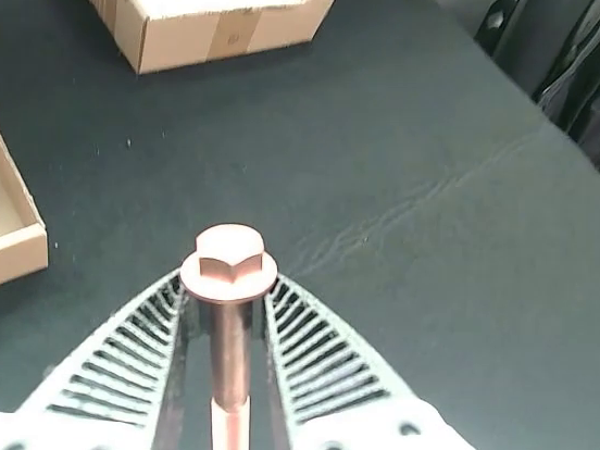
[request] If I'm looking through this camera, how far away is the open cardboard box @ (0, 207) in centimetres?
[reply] I'd estimate 28.4 cm.
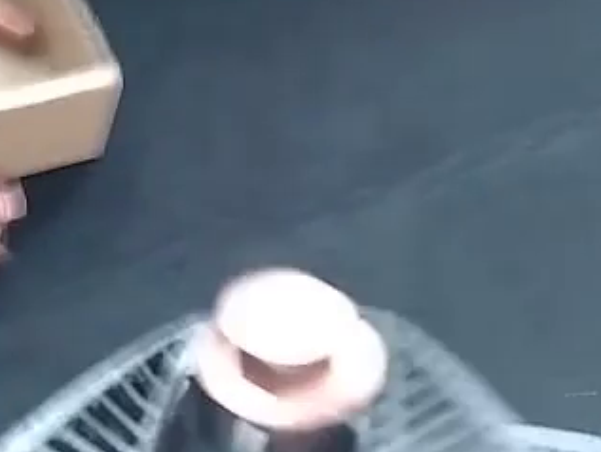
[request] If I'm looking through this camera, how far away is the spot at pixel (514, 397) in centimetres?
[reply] I'd estimate 26.2 cm.
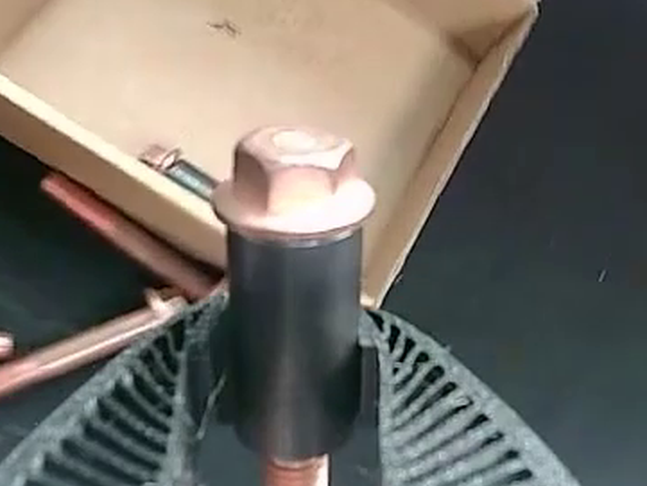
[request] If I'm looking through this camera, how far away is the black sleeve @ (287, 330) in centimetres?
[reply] I'd estimate 11.4 cm.
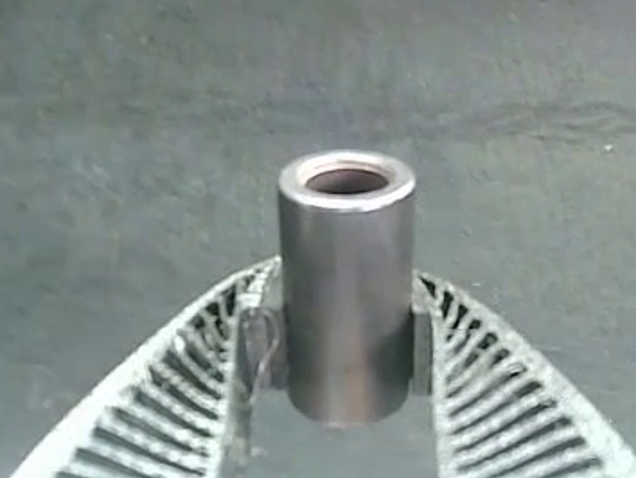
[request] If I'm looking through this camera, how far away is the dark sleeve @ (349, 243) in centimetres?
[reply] I'd estimate 10.9 cm.
